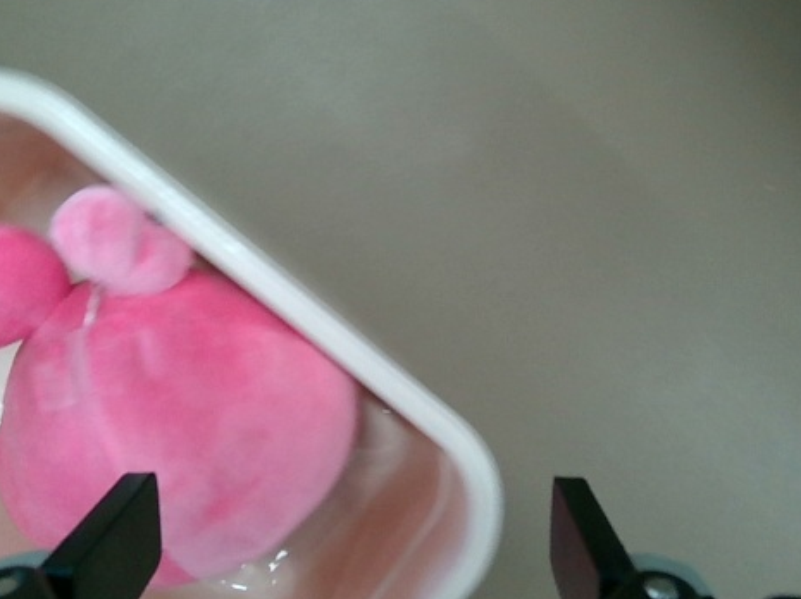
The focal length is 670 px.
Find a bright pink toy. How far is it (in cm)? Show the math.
Position in the image: (152, 369)
Endpoints: (13, 515), (209, 271)
Span in pixels = √((209 - 13)² + (515 - 271)²) = 313 px
Real span ≈ 14.5 cm
Depth = focal length × real span / span in pixels = 670 × 14.5 / 313 = 31.0 cm
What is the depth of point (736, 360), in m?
0.474
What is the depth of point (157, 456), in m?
0.285
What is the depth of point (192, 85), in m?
0.417
